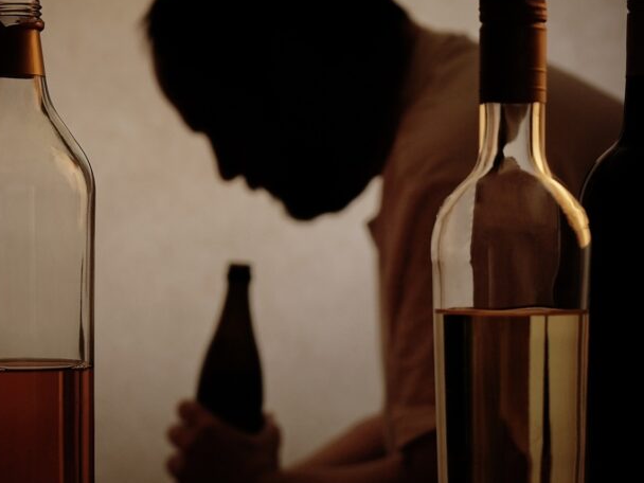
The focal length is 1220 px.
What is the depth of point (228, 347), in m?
2.250
